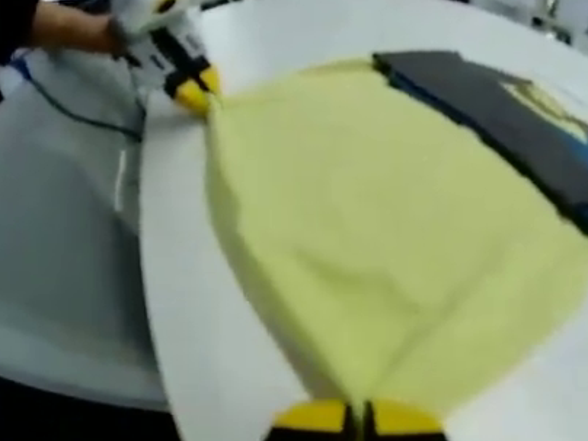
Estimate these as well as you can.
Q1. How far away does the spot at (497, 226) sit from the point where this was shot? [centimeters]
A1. Approx. 15.3 centimeters.

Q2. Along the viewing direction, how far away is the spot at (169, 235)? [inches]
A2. Approx. 7.9 inches.

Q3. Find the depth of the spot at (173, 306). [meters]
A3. Approx. 0.160 meters.

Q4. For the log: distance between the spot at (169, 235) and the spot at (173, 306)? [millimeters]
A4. Approx. 57 millimeters.

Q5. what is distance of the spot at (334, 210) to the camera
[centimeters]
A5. Approx. 17.8 centimeters.

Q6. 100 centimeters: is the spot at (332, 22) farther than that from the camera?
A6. No.

